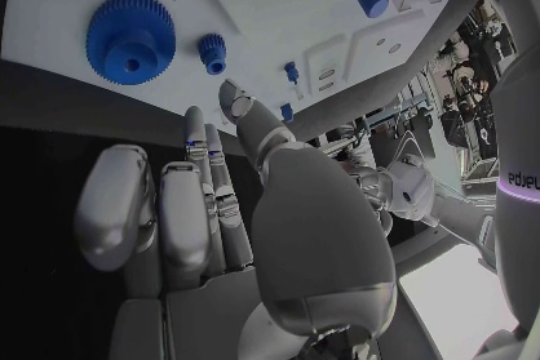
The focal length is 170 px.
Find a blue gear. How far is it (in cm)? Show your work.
Pixel: (213, 52)
Edge pixels: (211, 34), (211, 74)
Size in the image = 74 - 34 = 40 px
Real size: about 2.6 cm
Distance = focal length * real size / size in the image = 170 * 2.6 / 40 = 11.1 cm
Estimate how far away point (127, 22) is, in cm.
6.7
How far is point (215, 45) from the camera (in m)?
0.12
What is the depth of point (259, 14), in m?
0.11
